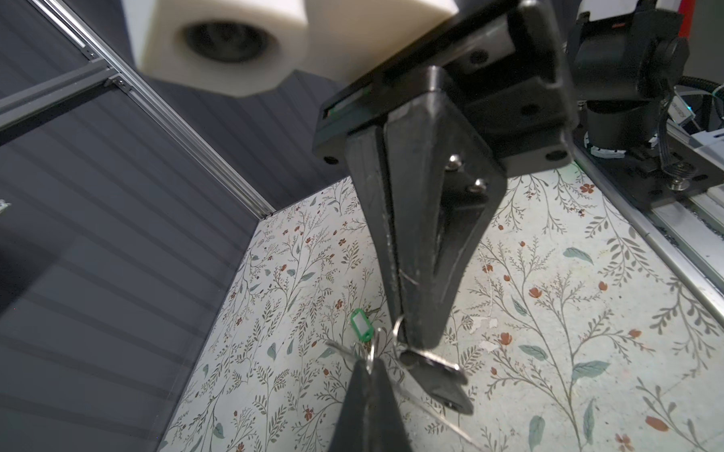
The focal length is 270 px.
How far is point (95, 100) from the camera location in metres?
0.564

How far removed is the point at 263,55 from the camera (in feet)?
0.212

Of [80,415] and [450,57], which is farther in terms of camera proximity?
[80,415]

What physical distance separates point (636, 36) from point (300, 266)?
0.539 m

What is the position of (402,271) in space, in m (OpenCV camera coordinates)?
(0.014, 0.015, 0.095)

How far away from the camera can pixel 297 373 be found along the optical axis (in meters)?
0.394

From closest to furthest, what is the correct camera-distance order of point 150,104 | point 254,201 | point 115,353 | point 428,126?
point 428,126 < point 115,353 < point 150,104 < point 254,201

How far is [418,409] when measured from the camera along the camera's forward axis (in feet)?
0.922

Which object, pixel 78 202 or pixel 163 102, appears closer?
pixel 78 202

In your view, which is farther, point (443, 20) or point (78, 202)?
point (78, 202)

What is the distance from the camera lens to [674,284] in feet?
0.750

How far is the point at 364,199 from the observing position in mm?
108

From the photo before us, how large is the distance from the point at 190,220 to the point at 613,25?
790 mm

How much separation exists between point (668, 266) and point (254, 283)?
640 millimetres

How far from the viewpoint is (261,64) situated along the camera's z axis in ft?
0.220

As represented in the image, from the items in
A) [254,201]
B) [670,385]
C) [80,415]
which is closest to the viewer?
[670,385]

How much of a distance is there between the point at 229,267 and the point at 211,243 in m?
0.072

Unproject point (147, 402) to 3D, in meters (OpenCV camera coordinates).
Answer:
(-0.379, 0.291, 0.492)

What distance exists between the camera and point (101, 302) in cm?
48.0

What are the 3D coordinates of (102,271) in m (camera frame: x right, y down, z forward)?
(-0.460, 0.075, 0.492)

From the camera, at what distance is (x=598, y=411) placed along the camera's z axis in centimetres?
21.0

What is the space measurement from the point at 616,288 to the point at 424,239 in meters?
0.275

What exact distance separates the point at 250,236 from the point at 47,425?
1.603ft
